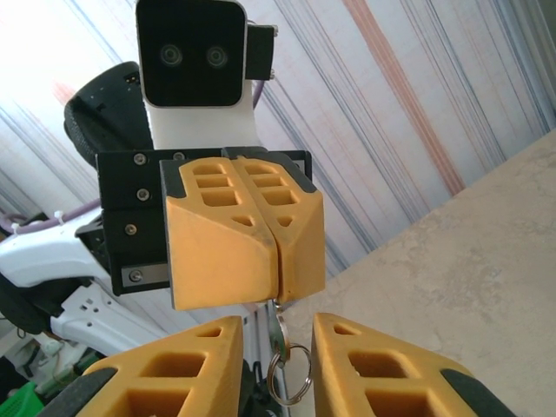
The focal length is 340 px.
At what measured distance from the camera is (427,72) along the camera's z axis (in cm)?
66.7

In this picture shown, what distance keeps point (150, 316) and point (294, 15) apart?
0.686 metres

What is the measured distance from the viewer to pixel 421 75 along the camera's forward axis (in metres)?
0.667

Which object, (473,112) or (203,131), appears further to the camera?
(473,112)

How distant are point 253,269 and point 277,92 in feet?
2.016

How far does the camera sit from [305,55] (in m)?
0.639

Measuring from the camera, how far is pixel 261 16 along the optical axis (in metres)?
0.613

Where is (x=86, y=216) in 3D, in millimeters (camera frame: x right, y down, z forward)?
(-177, 10, 318)

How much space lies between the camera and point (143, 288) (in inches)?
6.26

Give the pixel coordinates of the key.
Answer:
(278, 323)

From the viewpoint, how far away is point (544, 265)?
1.438ft

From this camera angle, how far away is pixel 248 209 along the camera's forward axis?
0.310 ft

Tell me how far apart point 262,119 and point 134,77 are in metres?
0.472

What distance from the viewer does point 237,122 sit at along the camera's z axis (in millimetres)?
156

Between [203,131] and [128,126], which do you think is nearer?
[203,131]

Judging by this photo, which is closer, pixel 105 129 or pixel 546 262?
pixel 105 129

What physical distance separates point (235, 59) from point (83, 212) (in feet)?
0.858

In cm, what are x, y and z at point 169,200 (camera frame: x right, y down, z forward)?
(-3.0, -0.2, 9.7)
